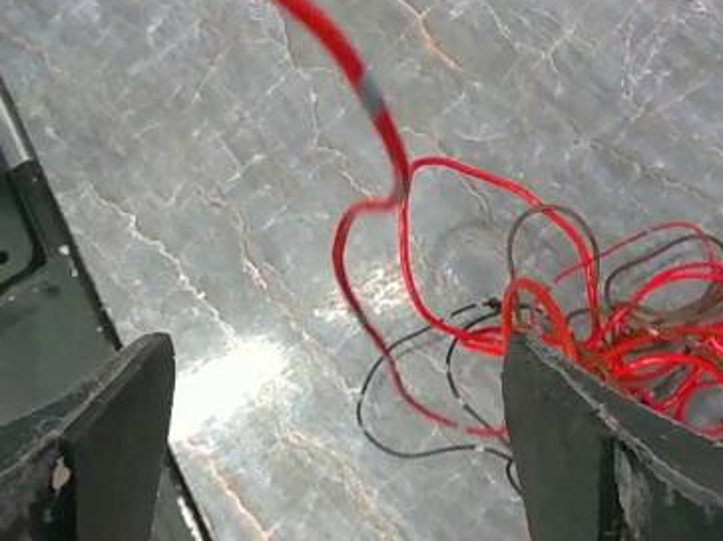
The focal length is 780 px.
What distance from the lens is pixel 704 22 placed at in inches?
12.78

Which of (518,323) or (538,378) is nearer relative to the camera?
(538,378)

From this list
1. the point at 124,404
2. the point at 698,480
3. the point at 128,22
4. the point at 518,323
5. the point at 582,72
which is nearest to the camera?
the point at 698,480

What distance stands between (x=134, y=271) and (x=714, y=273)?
0.233 m

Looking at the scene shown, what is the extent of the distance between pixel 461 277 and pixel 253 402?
97 millimetres

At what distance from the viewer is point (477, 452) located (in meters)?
0.298

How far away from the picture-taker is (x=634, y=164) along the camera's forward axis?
0.315m

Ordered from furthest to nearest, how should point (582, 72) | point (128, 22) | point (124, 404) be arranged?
point (128, 22), point (582, 72), point (124, 404)

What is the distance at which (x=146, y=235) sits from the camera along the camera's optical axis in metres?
0.337

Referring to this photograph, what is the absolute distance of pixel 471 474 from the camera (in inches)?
11.67

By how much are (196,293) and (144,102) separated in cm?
9.4

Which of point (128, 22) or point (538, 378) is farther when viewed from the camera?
point (128, 22)

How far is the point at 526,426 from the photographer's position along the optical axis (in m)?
0.132

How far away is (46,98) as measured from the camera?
0.359 m

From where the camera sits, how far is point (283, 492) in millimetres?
304

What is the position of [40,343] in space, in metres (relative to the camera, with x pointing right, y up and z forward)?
(-0.137, -0.031, 0.329)

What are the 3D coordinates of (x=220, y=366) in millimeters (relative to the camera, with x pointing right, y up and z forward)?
(-58, -40, 319)

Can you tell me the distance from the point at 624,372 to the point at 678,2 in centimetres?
16.1

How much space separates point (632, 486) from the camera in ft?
0.279

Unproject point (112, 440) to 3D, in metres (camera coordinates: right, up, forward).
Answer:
(-0.035, -0.024, 0.109)

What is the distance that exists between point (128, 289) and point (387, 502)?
0.460 feet

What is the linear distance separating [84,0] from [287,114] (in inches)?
4.78

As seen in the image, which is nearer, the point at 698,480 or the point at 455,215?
the point at 698,480
